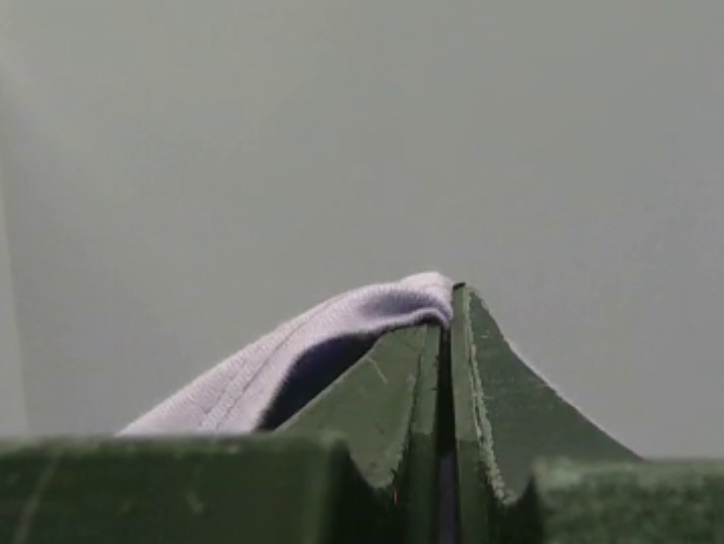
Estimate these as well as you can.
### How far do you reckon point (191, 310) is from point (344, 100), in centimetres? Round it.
33 centimetres

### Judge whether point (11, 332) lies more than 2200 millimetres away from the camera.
nope

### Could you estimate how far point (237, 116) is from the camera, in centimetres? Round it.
90 centimetres

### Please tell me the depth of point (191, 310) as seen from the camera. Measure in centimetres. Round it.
99 centimetres

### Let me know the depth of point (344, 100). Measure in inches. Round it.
33 inches

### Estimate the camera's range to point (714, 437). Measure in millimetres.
776 millimetres

